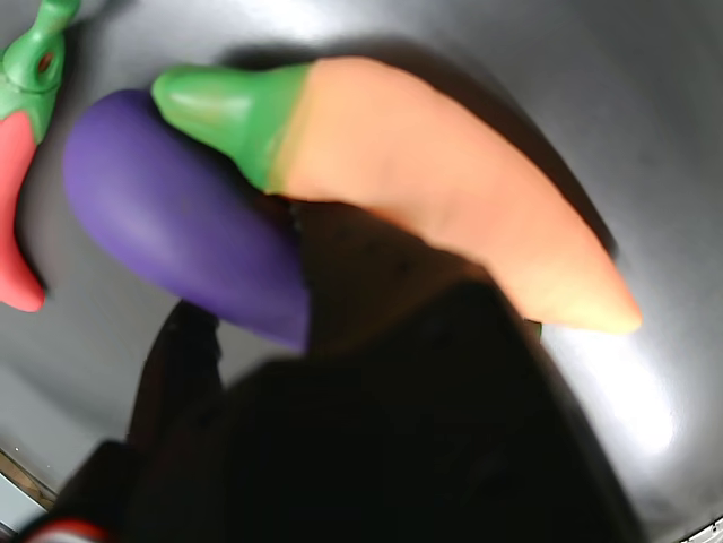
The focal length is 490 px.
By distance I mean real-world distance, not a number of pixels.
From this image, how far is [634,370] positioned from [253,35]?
0.164m

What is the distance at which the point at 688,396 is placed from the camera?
157 mm

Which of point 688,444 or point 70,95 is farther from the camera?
point 688,444

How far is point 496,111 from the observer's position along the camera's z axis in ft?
0.355

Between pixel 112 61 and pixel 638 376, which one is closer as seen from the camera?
pixel 112 61

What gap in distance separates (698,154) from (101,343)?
0.216 m

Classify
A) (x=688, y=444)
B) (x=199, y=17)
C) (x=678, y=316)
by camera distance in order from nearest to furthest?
(x=199, y=17) < (x=678, y=316) < (x=688, y=444)

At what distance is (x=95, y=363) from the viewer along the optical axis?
0.176 m

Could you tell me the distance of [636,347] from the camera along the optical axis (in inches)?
5.67

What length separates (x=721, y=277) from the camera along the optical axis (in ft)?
0.411

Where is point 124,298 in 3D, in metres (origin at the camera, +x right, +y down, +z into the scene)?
(-0.077, 0.008, 0.153)

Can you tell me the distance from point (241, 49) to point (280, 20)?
1.2 centimetres

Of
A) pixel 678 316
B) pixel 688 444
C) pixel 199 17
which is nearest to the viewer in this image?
pixel 199 17

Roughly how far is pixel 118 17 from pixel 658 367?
210mm

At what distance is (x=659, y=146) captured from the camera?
0.105 m

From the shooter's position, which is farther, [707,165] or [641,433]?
[641,433]

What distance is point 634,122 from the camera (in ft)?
0.339

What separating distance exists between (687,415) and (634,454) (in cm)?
3.1

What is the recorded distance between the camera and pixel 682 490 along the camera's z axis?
200mm

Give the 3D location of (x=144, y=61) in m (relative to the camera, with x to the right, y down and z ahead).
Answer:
(-0.054, -0.056, 0.108)

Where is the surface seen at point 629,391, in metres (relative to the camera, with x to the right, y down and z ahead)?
(0.107, 0.045, 0.156)

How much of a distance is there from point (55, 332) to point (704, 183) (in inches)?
9.44

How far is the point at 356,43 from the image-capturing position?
103mm
